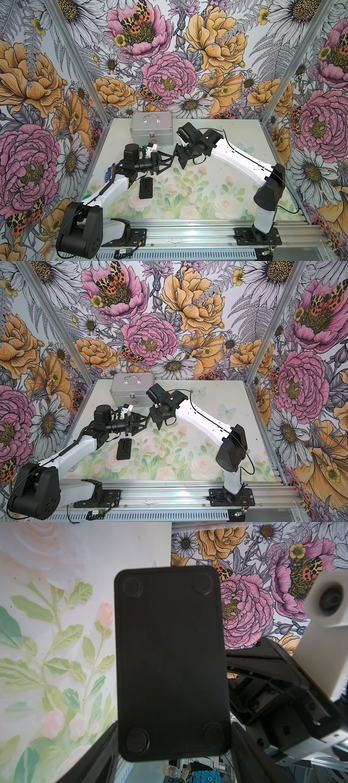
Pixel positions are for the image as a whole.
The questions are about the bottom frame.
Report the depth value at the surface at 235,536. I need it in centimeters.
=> Along the camera's viewing axis, the surface at 235,536 is 66.5 cm out.
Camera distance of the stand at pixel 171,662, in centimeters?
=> In this image, the depth of the stand at pixel 171,662 is roughly 9.0 cm.
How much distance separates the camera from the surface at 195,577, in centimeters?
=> The distance between the lens and the surface at 195,577 is 9.2 cm.
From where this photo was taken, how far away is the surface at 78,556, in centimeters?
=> Relative to the camera, the surface at 78,556 sits at a depth of 23.2 cm.
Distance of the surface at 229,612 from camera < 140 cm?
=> yes
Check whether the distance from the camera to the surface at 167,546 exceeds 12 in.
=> yes
